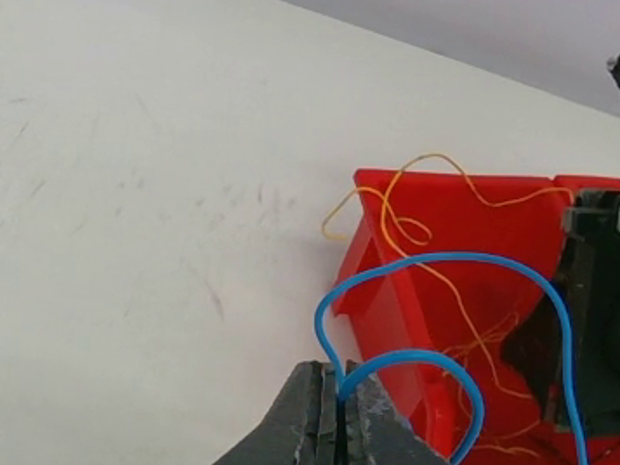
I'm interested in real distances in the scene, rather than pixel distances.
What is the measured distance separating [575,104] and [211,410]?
1.407ft

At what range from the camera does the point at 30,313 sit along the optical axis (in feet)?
1.25

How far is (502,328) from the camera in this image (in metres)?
0.41

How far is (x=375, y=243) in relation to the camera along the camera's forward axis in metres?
0.36

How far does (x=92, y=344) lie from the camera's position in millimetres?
377

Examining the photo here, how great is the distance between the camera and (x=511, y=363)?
370mm

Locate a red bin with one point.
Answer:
(379, 283)

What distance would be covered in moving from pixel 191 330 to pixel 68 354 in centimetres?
6.2

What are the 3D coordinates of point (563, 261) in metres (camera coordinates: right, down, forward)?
(0.106, 0.012, 0.311)

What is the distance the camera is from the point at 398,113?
1.857 feet

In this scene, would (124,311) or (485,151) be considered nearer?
(124,311)

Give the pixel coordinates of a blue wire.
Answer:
(570, 387)

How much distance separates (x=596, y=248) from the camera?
10.78 inches

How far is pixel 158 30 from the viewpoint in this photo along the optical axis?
567 mm

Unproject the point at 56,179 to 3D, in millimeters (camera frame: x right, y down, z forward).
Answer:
(-146, -30, 446)

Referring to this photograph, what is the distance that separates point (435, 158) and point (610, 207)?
0.861 feet

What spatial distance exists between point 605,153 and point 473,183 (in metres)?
0.25

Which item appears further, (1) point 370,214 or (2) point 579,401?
(1) point 370,214

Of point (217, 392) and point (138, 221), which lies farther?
point (138, 221)
